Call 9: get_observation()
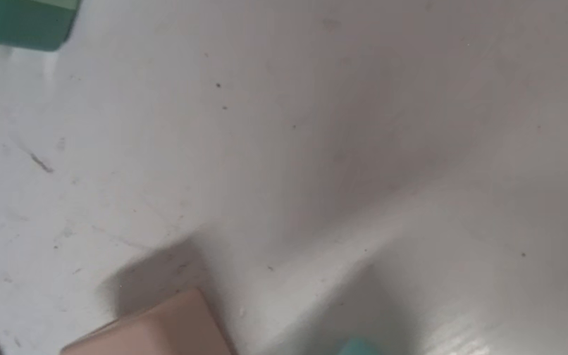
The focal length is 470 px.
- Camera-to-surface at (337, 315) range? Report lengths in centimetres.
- 14.0 cm.
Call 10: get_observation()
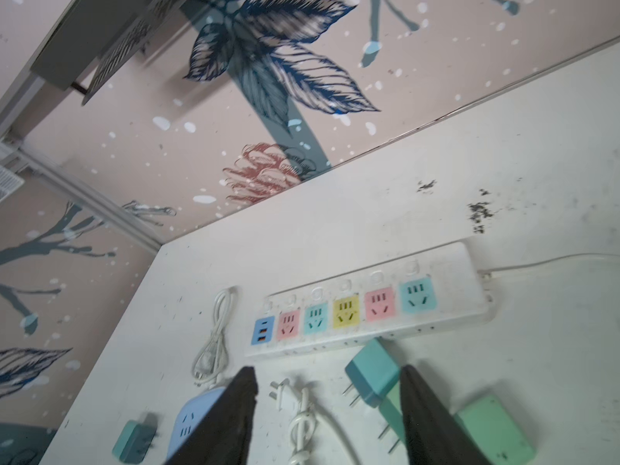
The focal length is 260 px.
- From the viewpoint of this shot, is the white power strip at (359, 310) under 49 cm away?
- Yes.
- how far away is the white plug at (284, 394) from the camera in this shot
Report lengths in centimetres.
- 29.8 cm.
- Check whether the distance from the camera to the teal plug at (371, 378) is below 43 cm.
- Yes.
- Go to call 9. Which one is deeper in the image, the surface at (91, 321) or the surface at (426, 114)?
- The surface at (91, 321).
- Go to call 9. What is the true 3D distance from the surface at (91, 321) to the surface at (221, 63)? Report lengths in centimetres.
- 9.8 cm.
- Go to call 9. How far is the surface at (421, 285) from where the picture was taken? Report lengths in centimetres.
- 12.8 cm.
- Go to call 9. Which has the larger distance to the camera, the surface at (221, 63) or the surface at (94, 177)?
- The surface at (94, 177).
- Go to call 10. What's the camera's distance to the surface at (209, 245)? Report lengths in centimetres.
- 66.5 cm.
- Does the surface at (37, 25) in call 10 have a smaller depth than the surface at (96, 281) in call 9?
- No.
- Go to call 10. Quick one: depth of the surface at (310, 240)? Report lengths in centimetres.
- 46.4 cm.
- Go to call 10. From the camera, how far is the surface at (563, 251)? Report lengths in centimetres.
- 24.1 cm.
